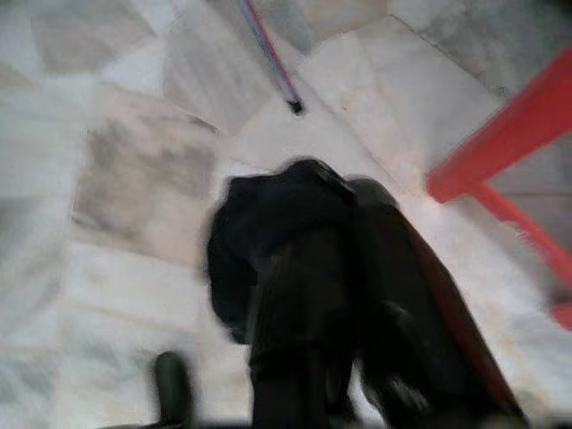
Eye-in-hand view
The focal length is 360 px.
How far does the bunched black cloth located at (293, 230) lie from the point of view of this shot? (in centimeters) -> 7.1cm
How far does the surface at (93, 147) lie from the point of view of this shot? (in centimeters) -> 78.3cm
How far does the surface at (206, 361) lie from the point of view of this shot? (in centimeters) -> 63.3cm
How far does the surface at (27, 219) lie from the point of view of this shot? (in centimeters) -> 76.7cm
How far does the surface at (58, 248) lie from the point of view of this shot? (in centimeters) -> 73.1cm
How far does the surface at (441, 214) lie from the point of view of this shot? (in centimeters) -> 64.6cm
